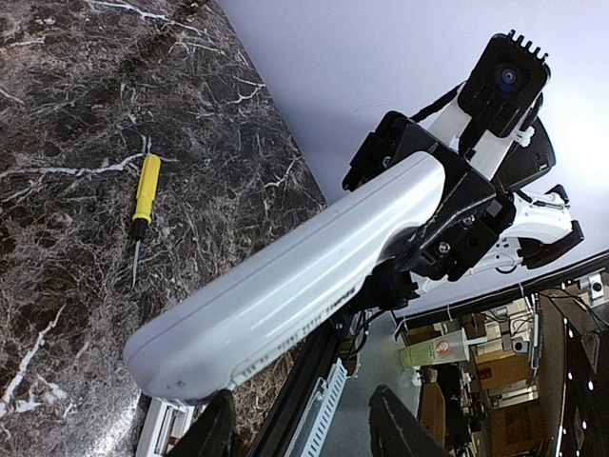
The spot at pixel column 524, row 176 appears at a camera distance of 21.4 centimetres.
The camera's distance to the spot at pixel column 235, row 339 comes out to 7.9 centimetres.
In camera coordinates, the spot at pixel column 503, row 169 has a depth of 21.6 centimetres.
